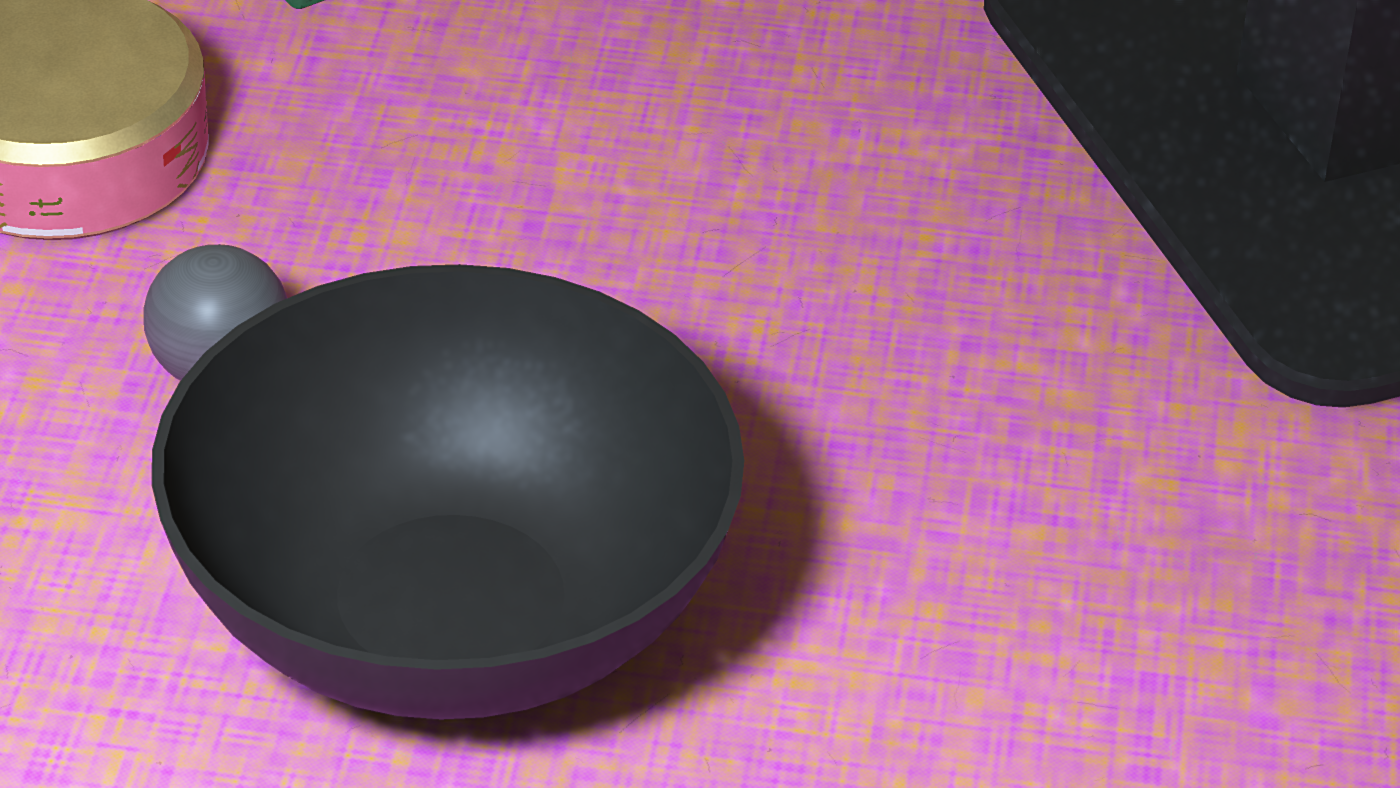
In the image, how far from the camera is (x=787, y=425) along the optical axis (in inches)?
41.33

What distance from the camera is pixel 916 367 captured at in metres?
1.069

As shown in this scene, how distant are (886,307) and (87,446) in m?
0.228

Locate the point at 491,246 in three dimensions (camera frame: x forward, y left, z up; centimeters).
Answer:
(110.2, 6.0, 4.2)

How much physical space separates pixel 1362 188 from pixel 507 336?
10.55 inches

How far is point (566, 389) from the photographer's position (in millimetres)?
1017

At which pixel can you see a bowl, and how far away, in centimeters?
(447, 486), 101.9 centimeters

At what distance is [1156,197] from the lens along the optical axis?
1113mm

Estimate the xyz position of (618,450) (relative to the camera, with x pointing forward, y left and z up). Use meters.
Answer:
(1.010, 0.021, -0.015)

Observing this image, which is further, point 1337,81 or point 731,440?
point 1337,81

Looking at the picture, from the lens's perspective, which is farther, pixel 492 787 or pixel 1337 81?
pixel 1337 81

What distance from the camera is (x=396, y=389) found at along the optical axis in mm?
1020

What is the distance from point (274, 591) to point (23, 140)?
0.567 feet

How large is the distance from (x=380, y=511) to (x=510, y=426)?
1.64 inches

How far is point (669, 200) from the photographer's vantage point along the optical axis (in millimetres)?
1120

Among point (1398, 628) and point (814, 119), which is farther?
point (814, 119)

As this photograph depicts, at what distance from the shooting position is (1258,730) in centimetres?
97.1

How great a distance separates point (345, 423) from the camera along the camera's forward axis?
1016mm
